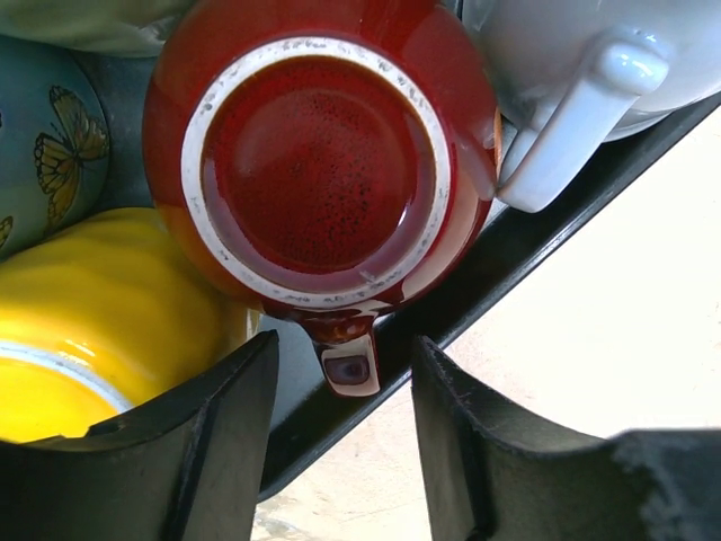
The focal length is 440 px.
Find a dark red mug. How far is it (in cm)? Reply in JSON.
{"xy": [319, 132], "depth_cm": 8.7}
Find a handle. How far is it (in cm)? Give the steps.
Location: (549, 151)
Endpoints: (503, 200), (643, 48)
Apparent size = √((643 - 503)² + (200 - 48)²) = 207 px
Actual size ≈ 5.1 cm
Distance from the camera = focal length × actual size / apparent size = 440 × 5.1 / 207 = 10.8 cm
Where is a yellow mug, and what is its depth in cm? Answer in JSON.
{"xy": [110, 320], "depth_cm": 10.5}
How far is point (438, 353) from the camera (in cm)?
12.5
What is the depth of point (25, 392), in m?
0.10
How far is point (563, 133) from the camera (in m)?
0.10
